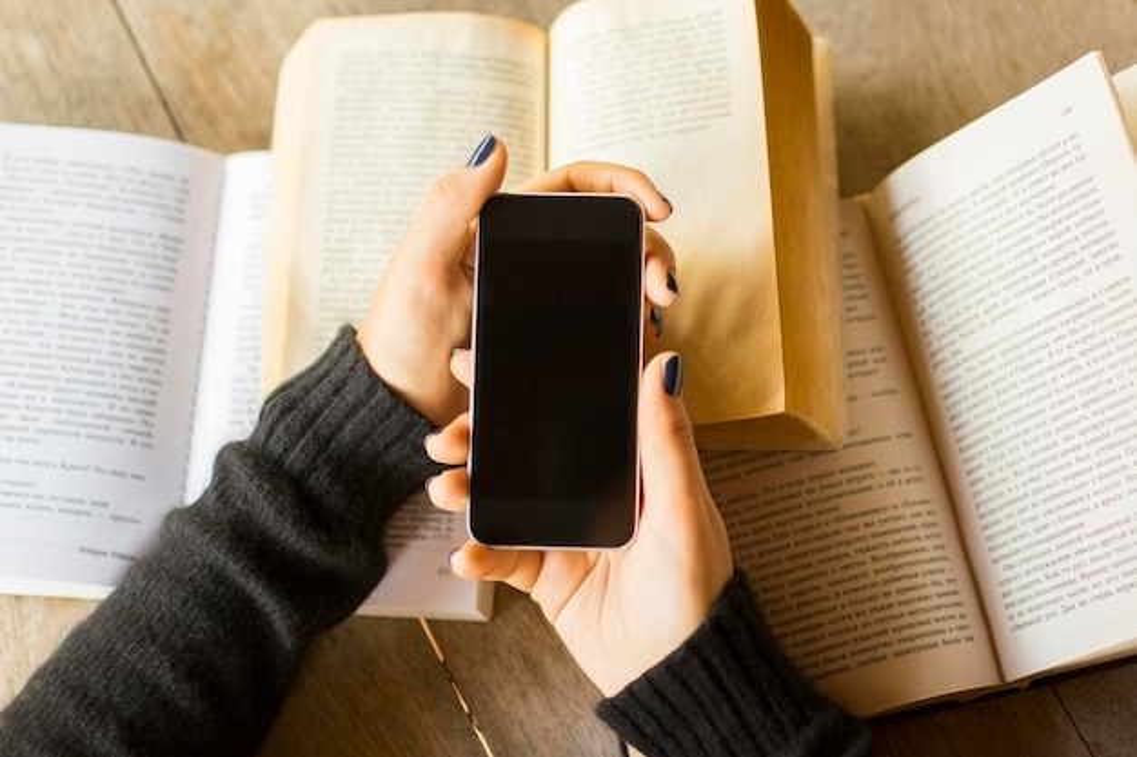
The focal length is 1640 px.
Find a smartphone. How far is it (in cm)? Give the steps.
Pixel: (558, 373)
Edges: (551, 547), (562, 195)
Size in the image = √((562 - 551)² + (547 - 195)²) = 352 px
True size ≈ 12.3 cm
Depth = focal length × true size / size in the image = 1640 × 12.3 / 352 = 57.3 cm
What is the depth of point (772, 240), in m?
0.62
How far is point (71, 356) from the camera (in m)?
0.67
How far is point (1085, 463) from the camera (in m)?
0.61
